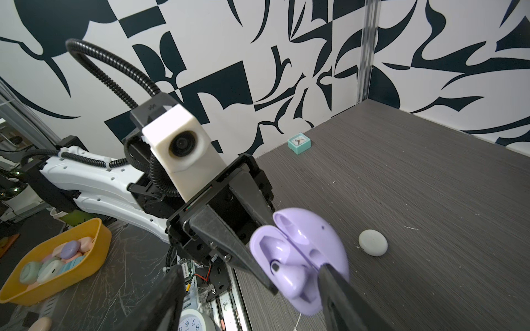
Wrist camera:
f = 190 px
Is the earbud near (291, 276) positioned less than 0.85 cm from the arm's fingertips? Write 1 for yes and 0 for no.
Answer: 0
